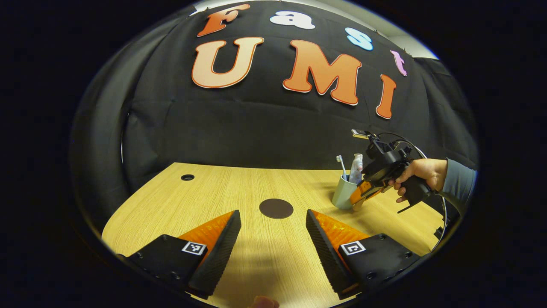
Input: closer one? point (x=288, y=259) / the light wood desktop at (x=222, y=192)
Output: Point (x=288, y=259)
